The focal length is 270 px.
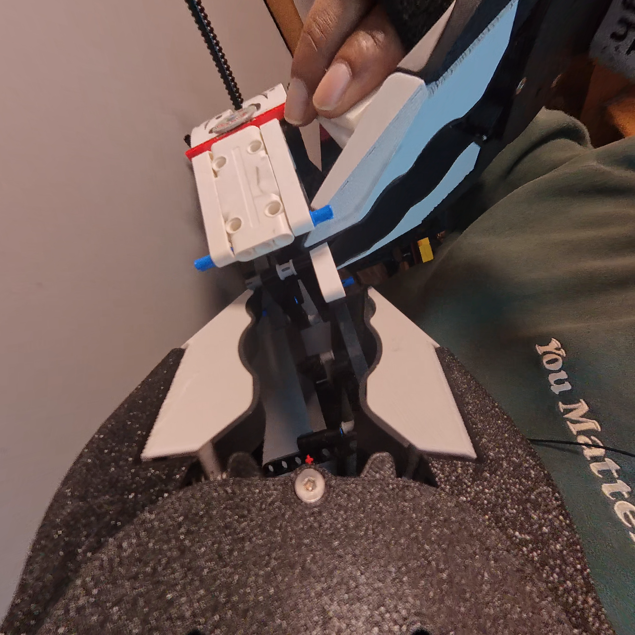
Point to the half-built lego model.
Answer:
[275,309]

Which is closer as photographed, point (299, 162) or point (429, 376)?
point (429, 376)

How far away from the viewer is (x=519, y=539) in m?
0.048

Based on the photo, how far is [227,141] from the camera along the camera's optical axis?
0.113 m

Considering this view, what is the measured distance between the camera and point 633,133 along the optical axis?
279.5cm

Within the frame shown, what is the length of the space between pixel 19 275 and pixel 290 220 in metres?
0.089

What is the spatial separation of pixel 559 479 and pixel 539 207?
218 millimetres

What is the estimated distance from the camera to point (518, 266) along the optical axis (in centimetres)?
22.0

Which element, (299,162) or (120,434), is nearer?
(120,434)

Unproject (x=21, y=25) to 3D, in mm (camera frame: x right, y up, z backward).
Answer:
(-114, 112, -102)

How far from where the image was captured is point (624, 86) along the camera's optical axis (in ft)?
9.928

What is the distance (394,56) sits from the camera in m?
0.092

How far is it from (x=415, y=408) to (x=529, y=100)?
0.153 metres

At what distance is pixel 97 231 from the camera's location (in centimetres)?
10.8

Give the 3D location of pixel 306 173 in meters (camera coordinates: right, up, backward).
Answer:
(-0.005, 0.067, -0.124)

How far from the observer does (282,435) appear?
0.177 m

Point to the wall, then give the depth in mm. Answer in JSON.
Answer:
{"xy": [86, 206], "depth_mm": 107}

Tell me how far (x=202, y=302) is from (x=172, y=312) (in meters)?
0.020

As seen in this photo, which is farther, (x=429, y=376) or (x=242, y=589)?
(x=429, y=376)
